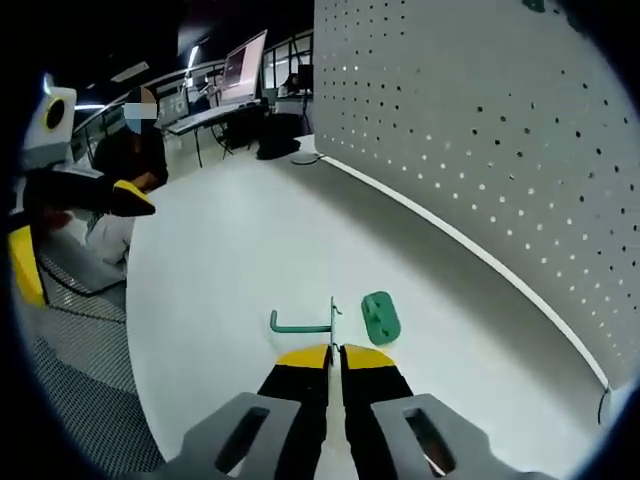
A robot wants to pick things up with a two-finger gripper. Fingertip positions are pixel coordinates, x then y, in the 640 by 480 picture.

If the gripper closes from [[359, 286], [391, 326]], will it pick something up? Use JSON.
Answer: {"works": false, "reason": "finger_hits_object"}

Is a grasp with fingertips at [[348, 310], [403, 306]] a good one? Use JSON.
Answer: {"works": true}

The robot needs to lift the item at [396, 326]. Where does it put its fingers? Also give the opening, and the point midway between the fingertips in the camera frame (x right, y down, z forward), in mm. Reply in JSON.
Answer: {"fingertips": [[350, 323], [406, 315]], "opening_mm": 46, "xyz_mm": [36, 57, 156]}

